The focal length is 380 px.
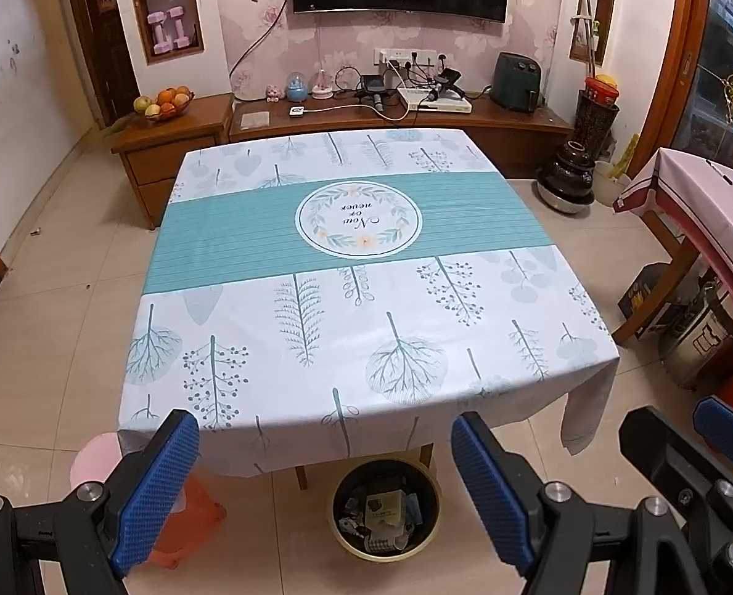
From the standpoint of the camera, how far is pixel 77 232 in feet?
5.241

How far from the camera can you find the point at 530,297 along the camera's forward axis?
0.522m

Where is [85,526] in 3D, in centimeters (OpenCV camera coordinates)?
(-6.1, 5.1, 5.6)

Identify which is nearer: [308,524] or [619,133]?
[308,524]

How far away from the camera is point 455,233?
23.78 inches

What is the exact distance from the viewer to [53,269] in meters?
1.421

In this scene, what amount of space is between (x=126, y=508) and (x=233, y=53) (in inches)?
80.53

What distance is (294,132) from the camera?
1562 millimetres

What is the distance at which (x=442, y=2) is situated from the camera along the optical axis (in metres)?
1.451

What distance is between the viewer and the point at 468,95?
1915 millimetres

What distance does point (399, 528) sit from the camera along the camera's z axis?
740 mm

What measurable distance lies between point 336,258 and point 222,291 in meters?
0.171

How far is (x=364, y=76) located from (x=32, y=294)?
196.2cm

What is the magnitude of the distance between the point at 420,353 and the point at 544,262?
0.284 meters

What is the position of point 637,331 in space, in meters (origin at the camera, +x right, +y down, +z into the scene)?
(1.169, 0.130, 1.324)

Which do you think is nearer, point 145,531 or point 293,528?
point 145,531

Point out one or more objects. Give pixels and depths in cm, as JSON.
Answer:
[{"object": "worktop", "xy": [368, 302], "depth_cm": 50.0}, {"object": "filled trash bin", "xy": [386, 509], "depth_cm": 77.5}]

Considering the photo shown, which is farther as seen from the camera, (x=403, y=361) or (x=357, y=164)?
(x=357, y=164)
